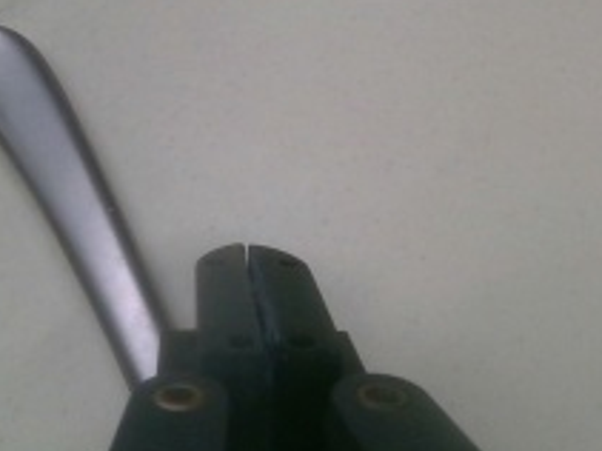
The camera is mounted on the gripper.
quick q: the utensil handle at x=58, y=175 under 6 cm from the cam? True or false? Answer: False.
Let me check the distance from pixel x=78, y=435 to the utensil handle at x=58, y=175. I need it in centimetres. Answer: It comes to 5.0 cm.
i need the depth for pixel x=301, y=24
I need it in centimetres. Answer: Close to 14.5 cm.
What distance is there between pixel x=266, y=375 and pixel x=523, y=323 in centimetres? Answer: About 6.9 cm.
